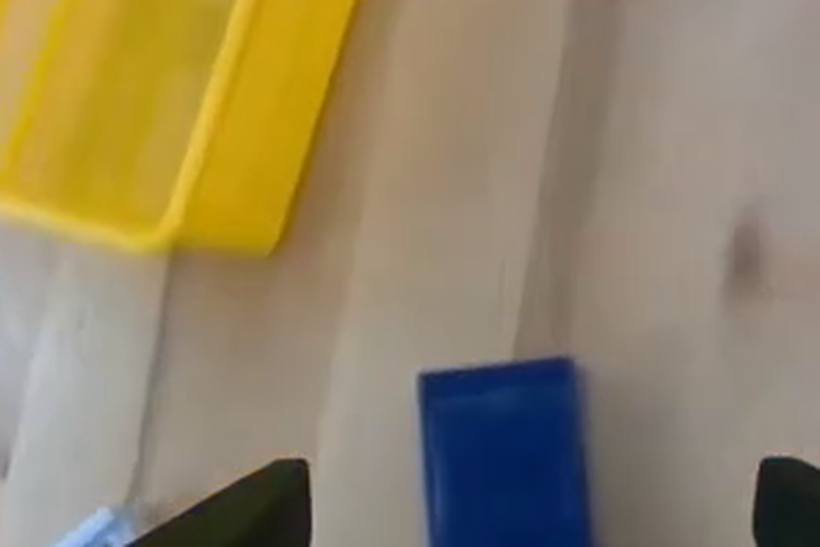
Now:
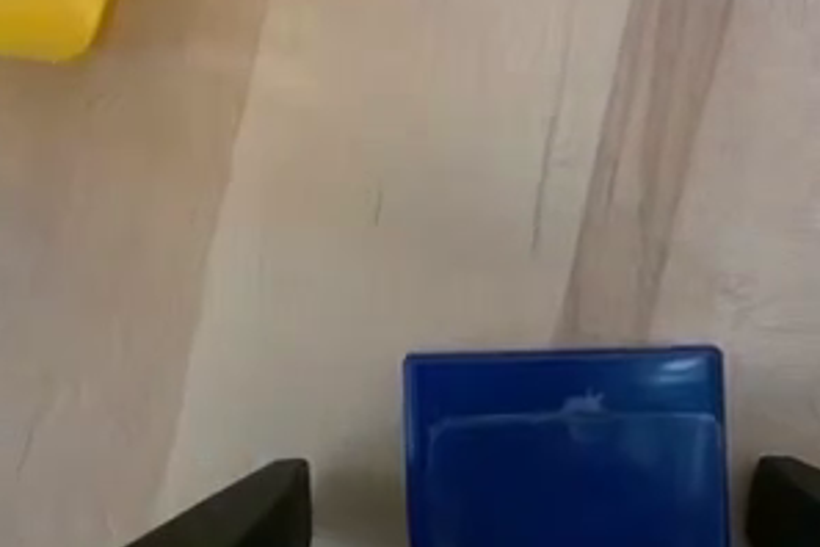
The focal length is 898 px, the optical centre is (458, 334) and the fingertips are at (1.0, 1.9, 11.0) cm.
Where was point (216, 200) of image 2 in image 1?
[338, 317]
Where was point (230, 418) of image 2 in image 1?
[348, 431]
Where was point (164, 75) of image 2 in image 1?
[311, 260]
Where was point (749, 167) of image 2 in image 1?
[610, 267]
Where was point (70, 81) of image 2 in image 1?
[266, 268]
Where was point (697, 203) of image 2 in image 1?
[583, 288]
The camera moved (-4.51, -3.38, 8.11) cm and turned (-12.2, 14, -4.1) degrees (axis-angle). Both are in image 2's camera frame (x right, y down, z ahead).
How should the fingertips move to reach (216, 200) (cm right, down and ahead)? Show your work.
Same point in image 1: (338, 317)
Lens distortion: small
With the camera's turn undone = (338, 317) rotated by (12.2, -14, 4.1) degrees = (103, 95)
Parallax in x = 103 - 216 = -113 px
Pixels from centre = 103 - 458 = -355 px
Depth = (focal length * move right - pixels from centre * move ahead) / parallax = (898 * (-4.51) - (-355) * 8.11) / (-113) = (-4049.98 - (-2879.05)) / (-113) = -1170.93 / (-113) = 10.4 cm
Right of the camera = (x - centre x) * depth / focal length = (216 - 458) * 10.4 / 898 = -2.8 cm
Down from the camera = (y - centre y) * depth / focal length = (200 - 334) * 10.4 / 898 = -1.6 cm
Offset = (right, down, depth) - fingertips = (-2.8, -1.6, 10.4) - (1.0, 1.9, 11.0) = (-3.8, -3.5, -0.6) cm
Would the fingertips close on that exact spot? no
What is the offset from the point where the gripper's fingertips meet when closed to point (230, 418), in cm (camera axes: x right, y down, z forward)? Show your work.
Same point in image 1: (348, 431)
Lens distortion: small
With the camera's turn undone = (348, 431) rotated by (12.2, -14, 4.1) degrees = (113, 221)
Parallax in y = 221 - 418 = -197 px
Pixels from centre = 221 - 334 = -113 px
Depth = (focal length * move down - pixels from centre * move ahead) / parallax = (898 * (-3.38) - (-113) * 8.11) / (-197) = (-3035.24 - (-916.43)) / (-197) = -2118.81 / (-197) = 10.8 cm
Right of the camera = (x - centre x) * depth / focal length = (230 - 458) * 10.8 / 898 = -2.7 cm
Down from the camera = (y - centre y) * depth / focal length = (418 - 334) * 10.8 / 898 = 1.0 cm
Offset = (right, down, depth) - fingertips = (-2.7, 1.0, 10.8) - (1.0, 1.9, 11.0) = (-3.7, -0.9, -0.2) cm
Would the fingertips close on that exact spot? maybe
